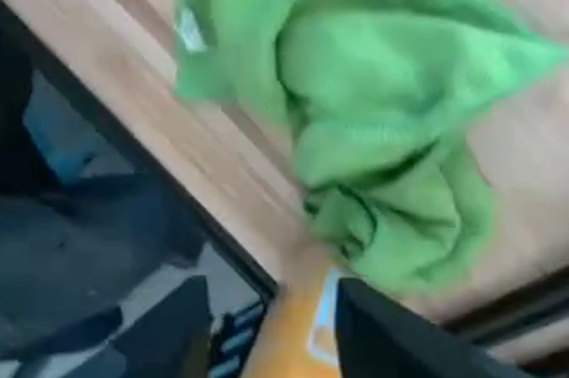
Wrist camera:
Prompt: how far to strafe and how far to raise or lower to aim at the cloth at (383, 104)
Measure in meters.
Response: 0.065 m right, 0.013 m up.

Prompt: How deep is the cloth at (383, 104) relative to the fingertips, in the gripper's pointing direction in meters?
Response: ~0.175 m.

